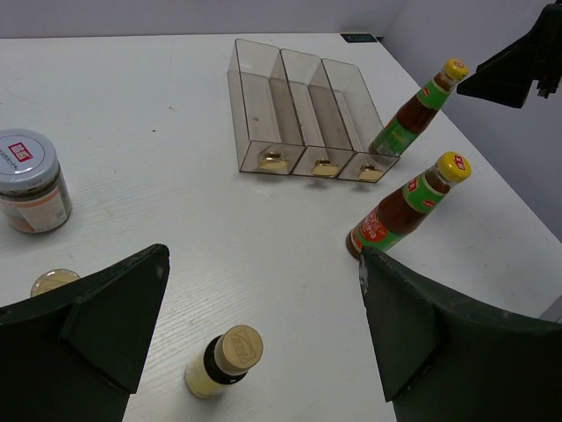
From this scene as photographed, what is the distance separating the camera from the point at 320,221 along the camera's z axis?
494mm

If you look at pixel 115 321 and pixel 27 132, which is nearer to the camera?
pixel 115 321

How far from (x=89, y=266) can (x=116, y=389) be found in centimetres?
29.7

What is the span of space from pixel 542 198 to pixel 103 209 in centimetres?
81.4

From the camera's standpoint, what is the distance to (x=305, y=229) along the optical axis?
0.478 metres

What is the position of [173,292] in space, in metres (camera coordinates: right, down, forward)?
(-0.110, 0.085, 0.375)

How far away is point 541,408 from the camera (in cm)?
5.1

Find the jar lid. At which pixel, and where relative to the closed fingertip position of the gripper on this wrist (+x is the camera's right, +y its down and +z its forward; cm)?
(21,153), offset (-21.7, -7.0, 15.0)

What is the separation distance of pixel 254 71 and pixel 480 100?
0.511 m

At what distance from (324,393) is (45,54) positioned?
583 millimetres

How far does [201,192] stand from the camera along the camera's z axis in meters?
0.454

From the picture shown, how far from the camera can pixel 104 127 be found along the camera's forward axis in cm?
45.6

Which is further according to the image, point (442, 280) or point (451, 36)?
point (451, 36)

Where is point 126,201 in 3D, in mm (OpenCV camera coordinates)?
(-178, -15, 413)

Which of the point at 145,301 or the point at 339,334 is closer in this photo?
the point at 145,301

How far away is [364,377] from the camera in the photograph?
395 mm

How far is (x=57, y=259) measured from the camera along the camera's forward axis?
35.4 centimetres

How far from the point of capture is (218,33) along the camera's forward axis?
2.129 ft
